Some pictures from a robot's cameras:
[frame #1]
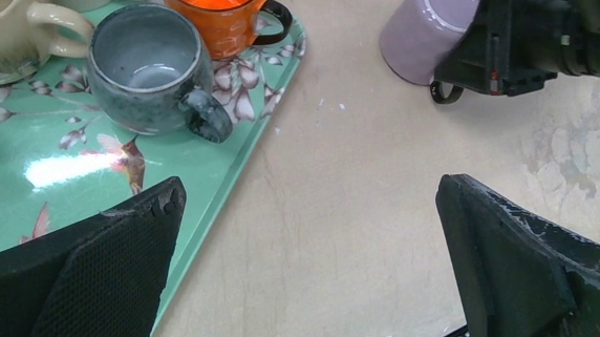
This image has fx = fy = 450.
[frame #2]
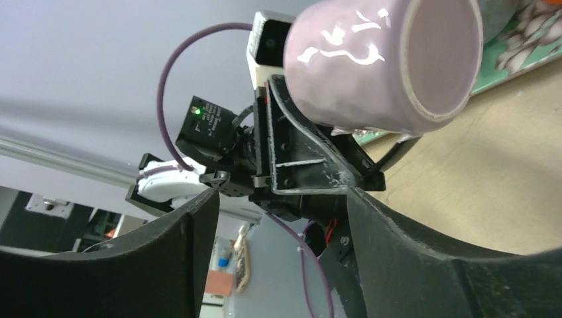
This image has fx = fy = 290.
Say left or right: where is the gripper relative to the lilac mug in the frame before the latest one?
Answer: left
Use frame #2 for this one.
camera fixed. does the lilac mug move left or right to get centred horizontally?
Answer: left
